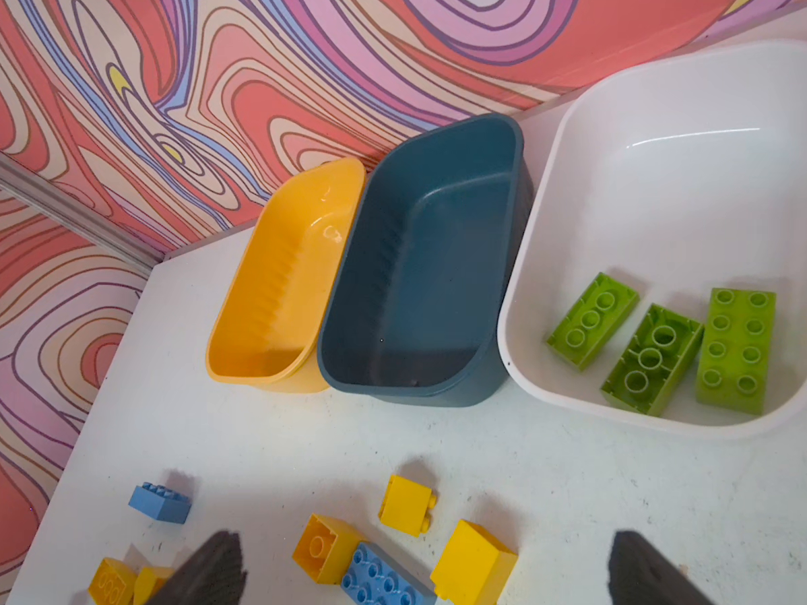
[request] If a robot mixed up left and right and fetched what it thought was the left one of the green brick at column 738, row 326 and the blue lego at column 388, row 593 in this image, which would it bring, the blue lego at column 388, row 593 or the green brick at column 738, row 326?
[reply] the green brick
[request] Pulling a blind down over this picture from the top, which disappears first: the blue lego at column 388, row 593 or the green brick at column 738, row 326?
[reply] the green brick
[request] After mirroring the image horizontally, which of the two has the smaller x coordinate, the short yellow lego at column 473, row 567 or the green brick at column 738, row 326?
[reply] the green brick
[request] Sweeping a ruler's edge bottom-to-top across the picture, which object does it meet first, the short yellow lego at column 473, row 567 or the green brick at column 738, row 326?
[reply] the short yellow lego
